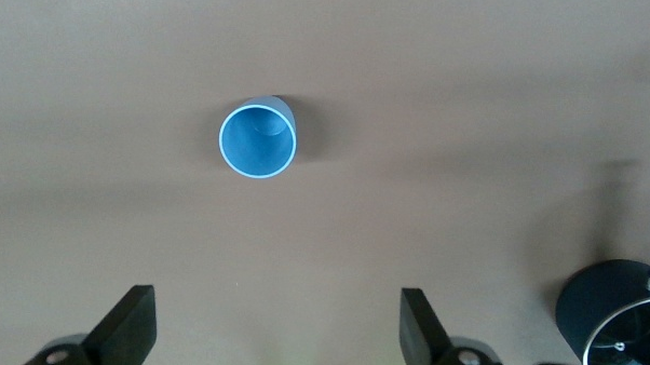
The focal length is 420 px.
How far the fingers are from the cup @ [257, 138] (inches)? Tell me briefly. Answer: The cup @ [257, 138] is 14.0 inches away.
